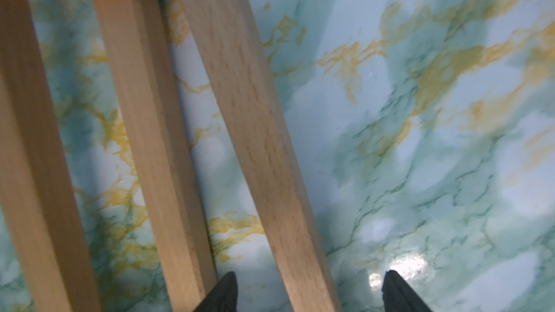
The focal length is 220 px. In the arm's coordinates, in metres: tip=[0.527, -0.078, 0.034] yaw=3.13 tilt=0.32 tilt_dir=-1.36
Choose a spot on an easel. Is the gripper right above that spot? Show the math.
Easel: pixel (261, 138)
Going straight down, the gripper lands at: (306, 283)
Gap right in the image ≈ -0.016 m
Gap up in the image ≈ 0.060 m
Image right, in the arm's axes = (cos(yaw), sin(yaw)) = (cos(3.13), sin(3.13)) = (-1.000, 0.012)
Image up, in the arm's axes = (-sin(yaw), cos(yaw)) = (-0.012, -1.000)
Move = gap right * image right + gap up * image up = -0.016 * (-1.000, 0.012) + 0.060 * (-0.012, -1.000) = (0.015, -0.060) m
New position = tip + move = (0.527, -0.078) + (0.015, -0.060) = (0.542, -0.138) m
Length of the move = sqrt(0.015^2 + (-0.060)^2) = 0.062 m
Lined up (within 0.02 m)? 0.062 >= 0.02, so no
